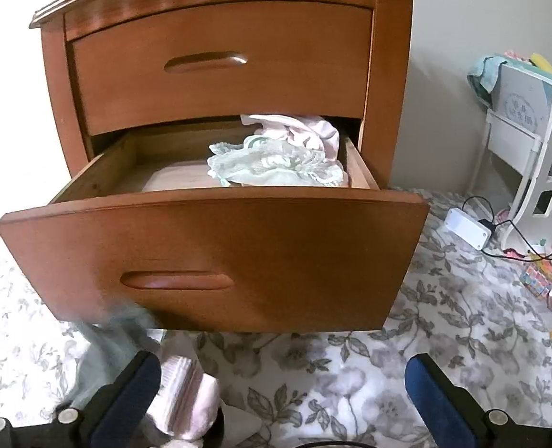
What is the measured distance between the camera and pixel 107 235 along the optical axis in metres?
0.200

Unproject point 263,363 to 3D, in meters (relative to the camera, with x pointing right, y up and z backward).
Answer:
(-0.017, -0.185, -0.360)

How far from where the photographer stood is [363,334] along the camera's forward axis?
0.394 m

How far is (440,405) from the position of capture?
7.0 centimetres

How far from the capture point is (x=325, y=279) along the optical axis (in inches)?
8.89

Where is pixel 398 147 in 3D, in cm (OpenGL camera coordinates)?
(32.6, 21.7, -73.1)

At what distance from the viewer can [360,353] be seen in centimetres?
36.9

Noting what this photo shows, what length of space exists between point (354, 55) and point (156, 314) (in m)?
0.357

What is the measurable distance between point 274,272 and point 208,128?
0.327 meters

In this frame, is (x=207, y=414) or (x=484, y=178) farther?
(x=484, y=178)

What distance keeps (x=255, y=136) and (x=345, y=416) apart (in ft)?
1.191

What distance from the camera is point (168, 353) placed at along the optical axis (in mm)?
253

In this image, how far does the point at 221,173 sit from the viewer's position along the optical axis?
346mm

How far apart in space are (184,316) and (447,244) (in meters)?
0.558

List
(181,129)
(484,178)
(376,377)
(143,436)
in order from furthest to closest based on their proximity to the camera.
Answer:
(484,178), (181,129), (376,377), (143,436)

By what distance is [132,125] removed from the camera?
0.347 metres

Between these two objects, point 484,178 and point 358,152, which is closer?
point 358,152

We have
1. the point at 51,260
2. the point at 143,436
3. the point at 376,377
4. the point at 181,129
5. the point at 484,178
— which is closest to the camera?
the point at 143,436

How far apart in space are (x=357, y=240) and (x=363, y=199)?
3.3cm

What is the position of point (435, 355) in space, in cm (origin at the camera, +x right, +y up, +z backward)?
(23.8, -18.6, -35.5)

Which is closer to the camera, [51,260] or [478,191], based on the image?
[51,260]

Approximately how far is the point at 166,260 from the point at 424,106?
734 millimetres

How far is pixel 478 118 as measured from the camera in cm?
65.6
